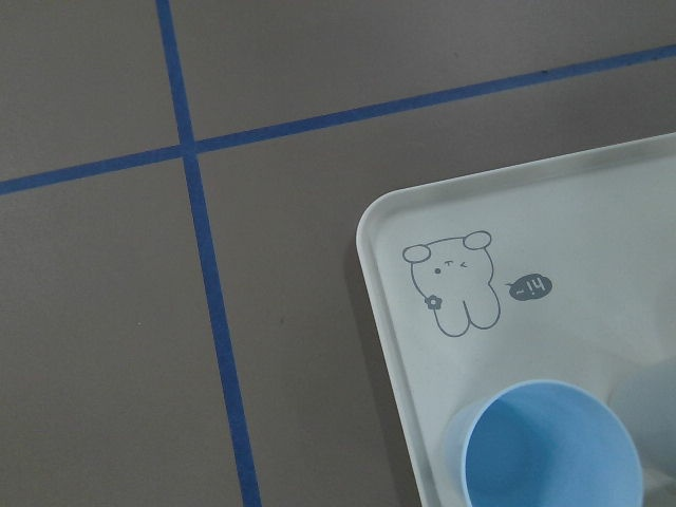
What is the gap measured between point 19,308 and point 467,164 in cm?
30.7

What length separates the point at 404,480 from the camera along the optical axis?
0.283m

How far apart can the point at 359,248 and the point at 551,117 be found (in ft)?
0.575

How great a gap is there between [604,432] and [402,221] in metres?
0.164

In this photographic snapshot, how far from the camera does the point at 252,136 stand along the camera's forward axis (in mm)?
343

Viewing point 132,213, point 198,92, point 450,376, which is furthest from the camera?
point 198,92

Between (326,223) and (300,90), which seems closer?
(326,223)

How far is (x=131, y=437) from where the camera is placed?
286 mm

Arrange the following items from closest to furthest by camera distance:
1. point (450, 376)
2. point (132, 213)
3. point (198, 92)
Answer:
point (450, 376), point (132, 213), point (198, 92)

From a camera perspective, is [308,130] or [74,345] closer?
[74,345]

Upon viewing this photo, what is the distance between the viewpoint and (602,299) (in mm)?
314

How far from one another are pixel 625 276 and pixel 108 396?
1.092ft

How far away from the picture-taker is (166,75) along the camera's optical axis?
0.356 metres

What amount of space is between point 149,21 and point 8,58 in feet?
0.343

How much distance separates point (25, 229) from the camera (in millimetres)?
321

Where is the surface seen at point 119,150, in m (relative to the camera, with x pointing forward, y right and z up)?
(0.338, -0.150, 0.073)

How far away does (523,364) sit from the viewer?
0.301 meters

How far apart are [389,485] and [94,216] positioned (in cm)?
25.1

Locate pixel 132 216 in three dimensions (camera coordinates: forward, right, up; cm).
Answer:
(32.5, -13.6, 2.7)

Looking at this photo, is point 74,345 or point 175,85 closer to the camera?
point 74,345

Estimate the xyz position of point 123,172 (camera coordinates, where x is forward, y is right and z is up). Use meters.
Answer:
(0.334, -0.146, 0.057)

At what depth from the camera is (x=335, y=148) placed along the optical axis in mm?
343

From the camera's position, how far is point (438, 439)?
288 mm
